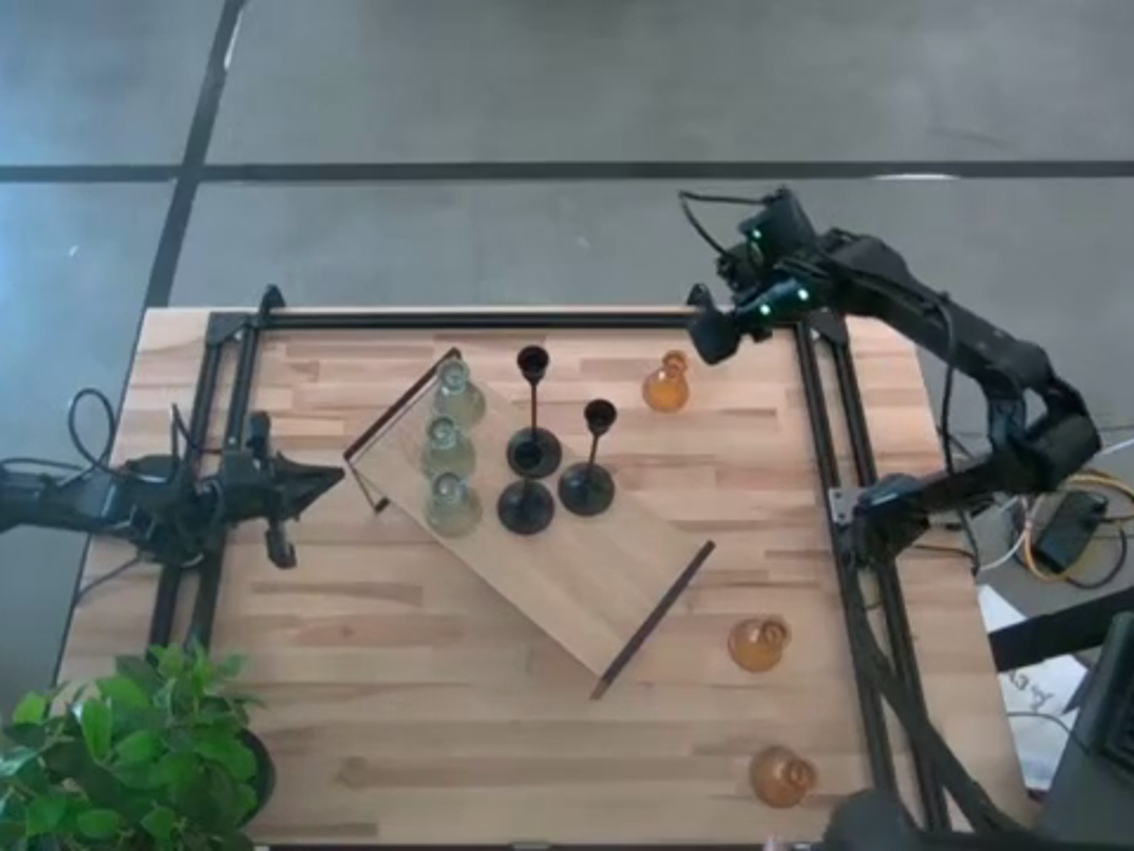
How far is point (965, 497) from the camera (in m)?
0.787
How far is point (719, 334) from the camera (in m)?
0.889
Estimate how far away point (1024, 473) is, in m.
0.676
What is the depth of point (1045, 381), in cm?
67.9
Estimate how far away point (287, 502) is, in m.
0.853
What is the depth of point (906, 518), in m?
0.885
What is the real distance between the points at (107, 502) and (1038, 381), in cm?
95.0
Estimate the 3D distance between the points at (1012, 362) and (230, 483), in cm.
76.3
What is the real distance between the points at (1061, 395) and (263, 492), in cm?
82.4
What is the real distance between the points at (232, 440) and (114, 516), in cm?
16.0
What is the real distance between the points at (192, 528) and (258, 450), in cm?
11.6
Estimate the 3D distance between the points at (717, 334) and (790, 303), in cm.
8.7
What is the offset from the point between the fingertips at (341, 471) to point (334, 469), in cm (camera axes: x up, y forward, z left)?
0.3, -0.6, 0.7
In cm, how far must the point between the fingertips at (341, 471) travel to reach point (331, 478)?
1.6
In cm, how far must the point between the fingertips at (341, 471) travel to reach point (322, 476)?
2.4
